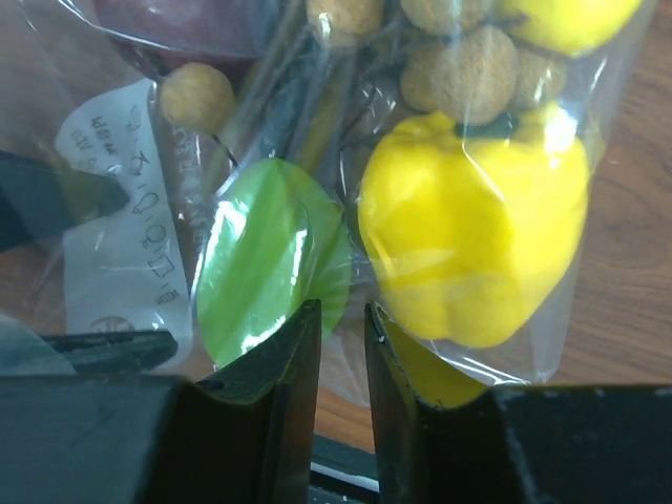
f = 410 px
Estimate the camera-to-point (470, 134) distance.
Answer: I'd say 0.149 m.
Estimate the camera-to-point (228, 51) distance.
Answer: I'd say 0.169 m.
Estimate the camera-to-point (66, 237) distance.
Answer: I'd say 0.192 m.
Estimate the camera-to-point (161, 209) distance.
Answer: I'd say 0.195 m.
